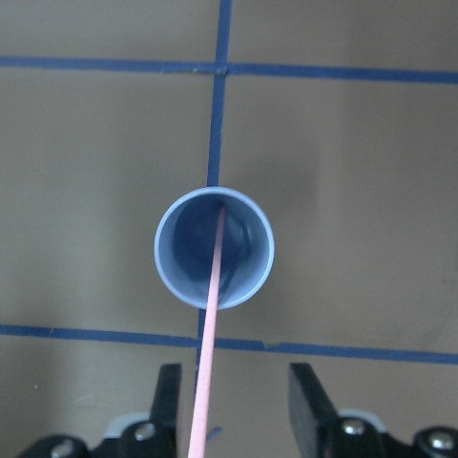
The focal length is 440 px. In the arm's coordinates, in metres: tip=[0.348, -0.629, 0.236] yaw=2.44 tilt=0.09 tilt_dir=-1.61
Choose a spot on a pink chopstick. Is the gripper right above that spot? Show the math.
Pink chopstick: at (215, 278)
Where the gripper would land: (232, 308)
Error right in the image ≈ -0.012 m
Error up in the image ≈ 0.017 m
Image right, in the arm's axes = (cos(yaw), sin(yaw)) = (cos(2.44), sin(2.44)) = (-0.764, 0.645)
Image up, in the arm's axes = (-sin(yaw), cos(yaw)) = (-0.645, -0.764)
Move = error right × image right + error up × image up = -0.012 × (-0.764, 0.645) + 0.017 × (-0.645, -0.764) = (-0.002, -0.021) m
Target = tip + move = (0.348, -0.629) + (-0.002, -0.021) = (0.346, -0.650) m
Length of the move = √((-0.002)² + (-0.021)²) = 0.021 m
Lined up (within 0.02 m)? 0.021 ≥ 0.02, so no
